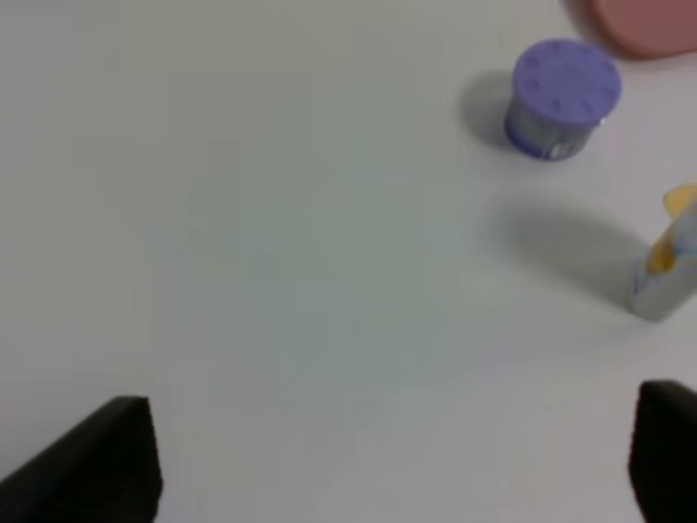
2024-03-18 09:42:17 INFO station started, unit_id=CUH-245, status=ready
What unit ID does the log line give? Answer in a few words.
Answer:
CUH-245
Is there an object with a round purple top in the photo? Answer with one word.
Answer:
Yes
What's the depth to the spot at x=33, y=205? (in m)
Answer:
0.463 m
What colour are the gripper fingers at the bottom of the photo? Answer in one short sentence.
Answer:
The gripper fingers are black.
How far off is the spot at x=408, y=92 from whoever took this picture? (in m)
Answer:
0.520 m
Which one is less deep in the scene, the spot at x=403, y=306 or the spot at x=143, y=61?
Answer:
The spot at x=403, y=306
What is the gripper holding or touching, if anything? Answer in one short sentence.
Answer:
The gripper does not appear to be holding anything.
